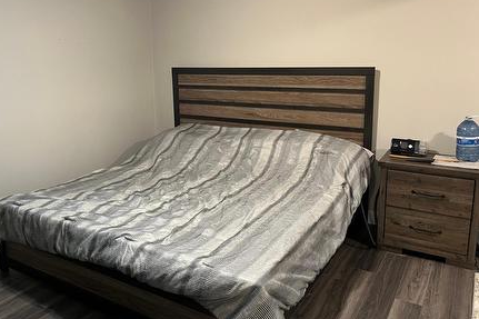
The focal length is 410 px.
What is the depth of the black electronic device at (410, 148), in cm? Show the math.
Endpoints: (390, 146), (425, 149)
Actual size ≈ 24.2 cm
Size in the image = √((425 − 390)² + (149 − 146)²) = 35 px
Distance = focal length × actual size / size in the image = 410 × 24.2 / 35 = 283.5 cm
